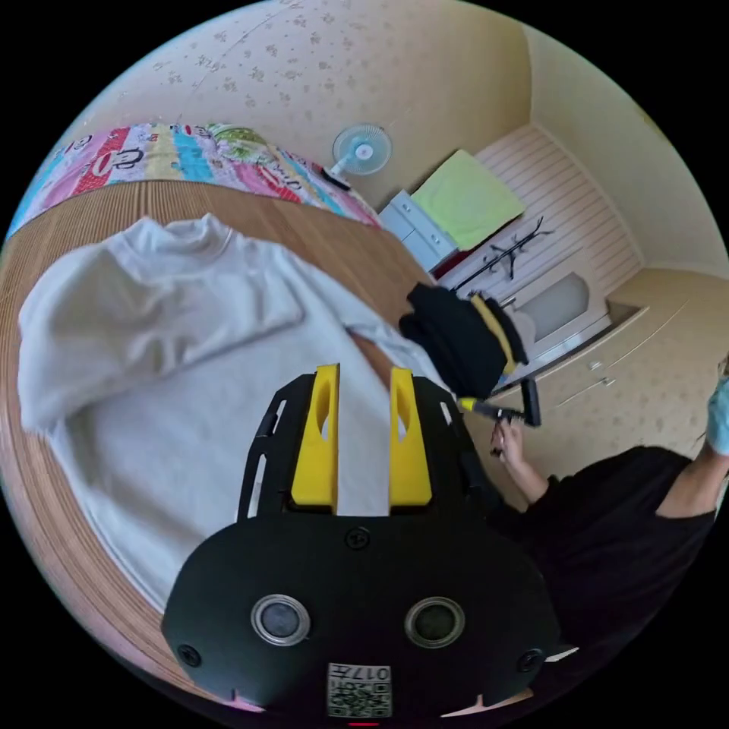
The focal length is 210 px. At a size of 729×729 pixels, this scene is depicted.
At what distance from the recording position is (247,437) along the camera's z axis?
17.9 cm

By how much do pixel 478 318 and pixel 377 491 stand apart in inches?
20.27

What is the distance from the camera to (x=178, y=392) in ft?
0.484

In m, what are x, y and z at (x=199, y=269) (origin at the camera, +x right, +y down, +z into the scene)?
(-0.217, -0.131, 0.206)

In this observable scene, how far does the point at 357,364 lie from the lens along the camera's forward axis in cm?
33.1

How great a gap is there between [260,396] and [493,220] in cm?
224.5

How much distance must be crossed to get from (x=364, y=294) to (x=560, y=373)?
1628 millimetres

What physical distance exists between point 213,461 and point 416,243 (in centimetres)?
210.9

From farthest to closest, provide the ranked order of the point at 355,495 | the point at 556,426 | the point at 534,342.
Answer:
the point at 534,342 → the point at 556,426 → the point at 355,495

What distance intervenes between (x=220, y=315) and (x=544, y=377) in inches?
75.40

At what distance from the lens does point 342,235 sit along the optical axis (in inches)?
24.23

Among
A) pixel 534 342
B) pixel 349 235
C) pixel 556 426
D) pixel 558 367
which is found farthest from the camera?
pixel 534 342

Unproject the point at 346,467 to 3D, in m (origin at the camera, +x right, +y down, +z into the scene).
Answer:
(-0.025, 0.113, 0.238)

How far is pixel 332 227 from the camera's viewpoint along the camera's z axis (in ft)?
1.984

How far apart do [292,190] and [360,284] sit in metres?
0.483

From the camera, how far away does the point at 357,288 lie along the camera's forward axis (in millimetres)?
513

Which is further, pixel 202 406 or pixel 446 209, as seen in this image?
pixel 446 209

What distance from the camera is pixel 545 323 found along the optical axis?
1.710 meters

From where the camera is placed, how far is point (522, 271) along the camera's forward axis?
1650 mm

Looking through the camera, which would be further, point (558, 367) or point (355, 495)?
point (558, 367)

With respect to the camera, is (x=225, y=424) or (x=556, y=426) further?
(x=556, y=426)

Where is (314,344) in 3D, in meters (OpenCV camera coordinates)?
(-0.078, -0.040, 0.299)

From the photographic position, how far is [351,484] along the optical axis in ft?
0.757
